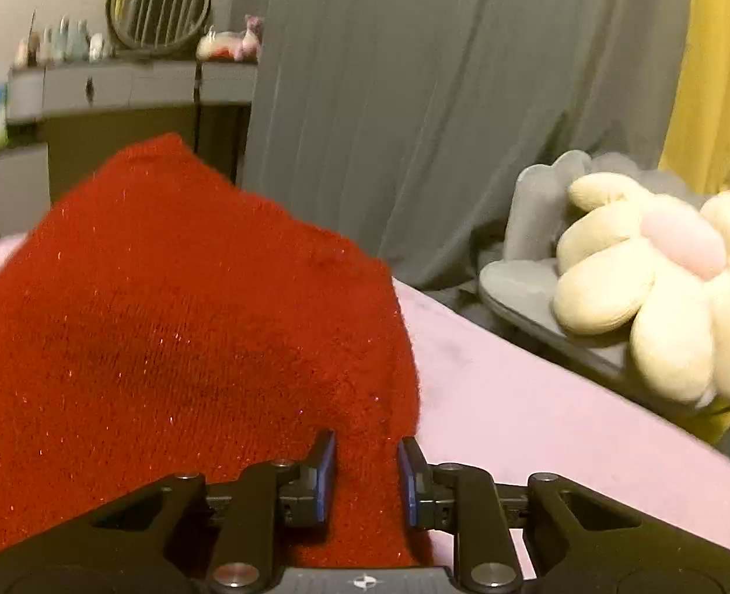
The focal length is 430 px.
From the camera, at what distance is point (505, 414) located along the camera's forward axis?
0.846 ft

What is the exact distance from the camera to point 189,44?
1.450 meters

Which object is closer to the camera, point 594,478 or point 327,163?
point 594,478

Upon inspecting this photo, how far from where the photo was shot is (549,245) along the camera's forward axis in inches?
32.97

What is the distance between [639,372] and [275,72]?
4.653ft

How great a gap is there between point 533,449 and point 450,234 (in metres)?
0.875

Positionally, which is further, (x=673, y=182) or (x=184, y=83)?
(x=184, y=83)

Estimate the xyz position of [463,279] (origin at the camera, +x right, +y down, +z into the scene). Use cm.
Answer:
(25.0, -4.7, 109.4)

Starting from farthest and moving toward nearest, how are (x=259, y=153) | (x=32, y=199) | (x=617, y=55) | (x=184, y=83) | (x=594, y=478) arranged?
(x=259, y=153)
(x=184, y=83)
(x=32, y=199)
(x=617, y=55)
(x=594, y=478)

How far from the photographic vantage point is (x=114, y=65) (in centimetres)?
101.1

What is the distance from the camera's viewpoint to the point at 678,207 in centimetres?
59.2

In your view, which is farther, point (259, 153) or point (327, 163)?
point (259, 153)

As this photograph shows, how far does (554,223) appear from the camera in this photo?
809 millimetres

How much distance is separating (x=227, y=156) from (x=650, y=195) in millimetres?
1539

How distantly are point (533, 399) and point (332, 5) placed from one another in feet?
4.334

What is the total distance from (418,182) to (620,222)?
573mm

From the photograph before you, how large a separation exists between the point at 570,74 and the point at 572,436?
873mm

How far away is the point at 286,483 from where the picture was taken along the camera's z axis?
93 millimetres

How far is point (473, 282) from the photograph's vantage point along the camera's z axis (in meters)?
1.086

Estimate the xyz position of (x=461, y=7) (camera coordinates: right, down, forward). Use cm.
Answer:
(23.9, -72.8, 89.1)

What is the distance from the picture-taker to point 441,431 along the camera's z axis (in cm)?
23.3

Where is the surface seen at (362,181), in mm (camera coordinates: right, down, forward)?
(-8, -329, 1214)

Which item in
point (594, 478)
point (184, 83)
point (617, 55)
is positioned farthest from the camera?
point (184, 83)
